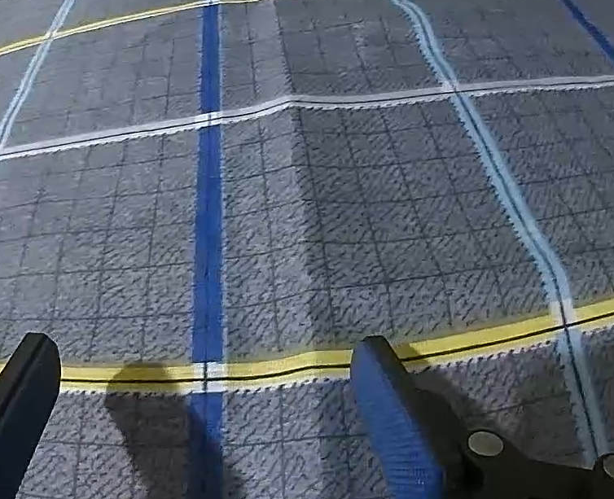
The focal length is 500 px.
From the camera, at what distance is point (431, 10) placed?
0.24 meters

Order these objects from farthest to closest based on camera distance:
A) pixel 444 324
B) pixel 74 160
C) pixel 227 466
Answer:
1. pixel 74 160
2. pixel 444 324
3. pixel 227 466

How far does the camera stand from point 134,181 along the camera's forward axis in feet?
0.58

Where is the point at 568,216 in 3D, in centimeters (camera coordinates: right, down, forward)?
(9.1, -0.9, 15.6)

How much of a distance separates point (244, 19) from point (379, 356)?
0.667 ft

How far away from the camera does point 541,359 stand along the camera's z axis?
12.8 cm

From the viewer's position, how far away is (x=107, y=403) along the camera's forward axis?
0.418 ft

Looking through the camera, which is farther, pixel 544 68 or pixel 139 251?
pixel 544 68

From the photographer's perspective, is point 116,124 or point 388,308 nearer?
point 388,308

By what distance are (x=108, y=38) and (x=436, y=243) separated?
0.693 ft

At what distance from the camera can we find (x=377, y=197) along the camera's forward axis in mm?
166

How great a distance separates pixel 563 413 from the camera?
119mm

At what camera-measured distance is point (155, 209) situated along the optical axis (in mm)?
169

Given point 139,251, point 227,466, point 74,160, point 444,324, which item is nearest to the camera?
point 227,466

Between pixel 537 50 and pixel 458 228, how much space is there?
12.3cm

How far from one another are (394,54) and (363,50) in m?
0.01

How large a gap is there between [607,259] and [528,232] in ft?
0.10

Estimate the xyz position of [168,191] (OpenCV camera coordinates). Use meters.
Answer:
(-0.049, -0.020, 0.173)

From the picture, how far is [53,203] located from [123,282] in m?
0.05

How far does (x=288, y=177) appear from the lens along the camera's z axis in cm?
17.3

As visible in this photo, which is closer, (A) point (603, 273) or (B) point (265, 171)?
(A) point (603, 273)

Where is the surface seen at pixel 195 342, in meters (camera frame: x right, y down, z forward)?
(-0.031, 0.027, 0.138)

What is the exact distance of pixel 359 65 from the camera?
0.21 meters
